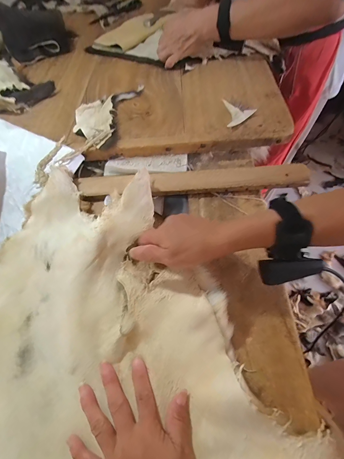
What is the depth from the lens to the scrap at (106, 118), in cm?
53.0
